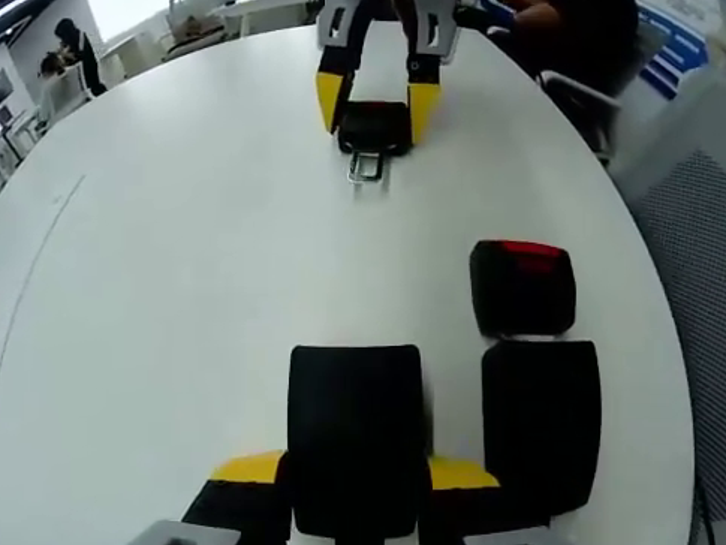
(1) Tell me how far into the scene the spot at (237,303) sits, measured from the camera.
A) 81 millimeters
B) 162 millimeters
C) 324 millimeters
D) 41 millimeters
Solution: B
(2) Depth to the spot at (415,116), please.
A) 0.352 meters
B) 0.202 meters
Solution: B
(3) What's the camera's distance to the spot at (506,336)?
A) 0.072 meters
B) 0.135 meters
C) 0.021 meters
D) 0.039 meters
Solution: B
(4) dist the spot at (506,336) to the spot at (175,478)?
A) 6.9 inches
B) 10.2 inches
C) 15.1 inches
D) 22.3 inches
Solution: A
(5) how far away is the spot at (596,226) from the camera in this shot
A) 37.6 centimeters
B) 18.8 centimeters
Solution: B
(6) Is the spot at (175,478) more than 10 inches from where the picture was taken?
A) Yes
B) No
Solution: B
